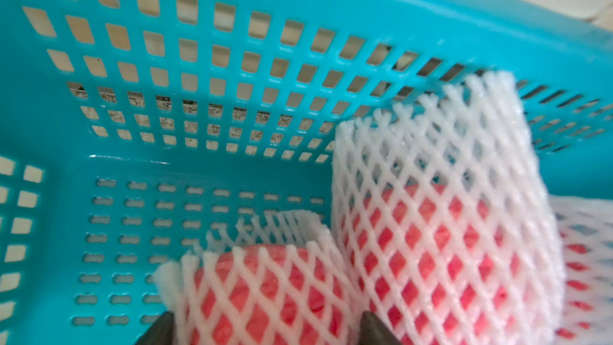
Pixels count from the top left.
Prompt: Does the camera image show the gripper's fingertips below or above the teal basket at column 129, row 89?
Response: below

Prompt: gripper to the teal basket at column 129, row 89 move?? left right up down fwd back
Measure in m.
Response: left: 0.054 metres / up: 0.071 metres / forward: 0.043 metres

